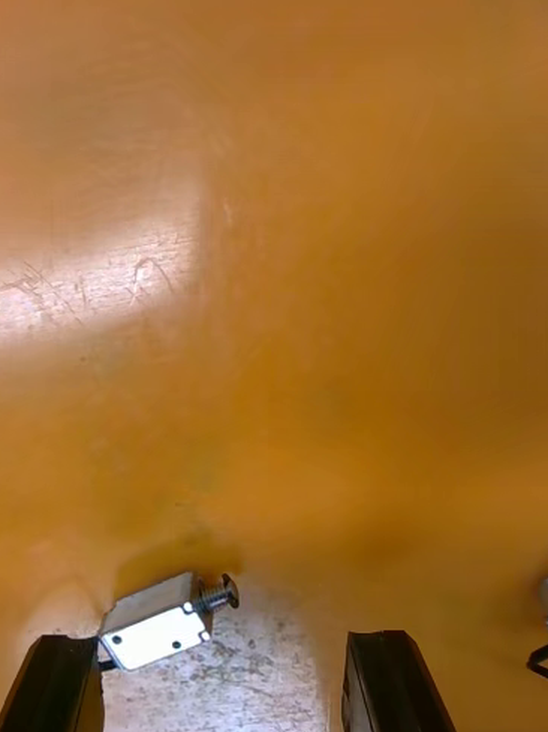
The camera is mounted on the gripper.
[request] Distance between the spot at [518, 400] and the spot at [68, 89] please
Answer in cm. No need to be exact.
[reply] 10 cm
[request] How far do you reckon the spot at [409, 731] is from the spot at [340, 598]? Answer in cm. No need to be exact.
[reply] 4 cm
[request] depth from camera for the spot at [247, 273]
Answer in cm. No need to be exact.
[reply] 11 cm
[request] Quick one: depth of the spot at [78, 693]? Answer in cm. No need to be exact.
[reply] 8 cm
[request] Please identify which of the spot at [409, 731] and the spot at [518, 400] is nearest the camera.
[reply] the spot at [409, 731]
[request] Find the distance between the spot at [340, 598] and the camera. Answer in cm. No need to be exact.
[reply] 12 cm
